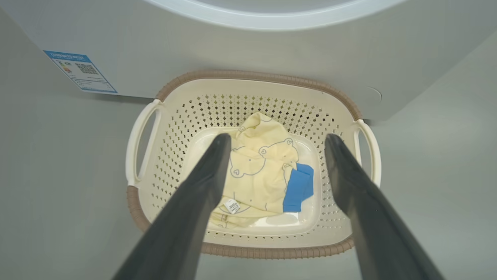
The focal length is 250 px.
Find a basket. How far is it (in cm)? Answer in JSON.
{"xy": [209, 99], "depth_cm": 39.1}
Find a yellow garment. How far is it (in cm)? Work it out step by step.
Location: (263, 160)
Endpoints: (245, 226), (271, 118)
Apparent size = sqrt((271 - 245)**2 + (226 - 118)**2) = 111 px
Physical size ~ 17.0 cm
Depth = focal length * physical size / apparent size = 250 * 17.0 / 111 = 38.3 cm
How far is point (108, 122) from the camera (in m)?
0.44
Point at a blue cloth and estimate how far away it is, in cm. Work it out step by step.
Location: (300, 181)
Endpoints: (294, 212), (306, 165)
Apparent size = sqrt((306 - 294)**2 + (212 - 165)**2) = 49 px
Physical size ~ 7.6 cm
Depth = focal length * physical size / apparent size = 250 * 7.6 / 49 = 38.8 cm
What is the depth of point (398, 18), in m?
0.26
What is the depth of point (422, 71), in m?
0.34
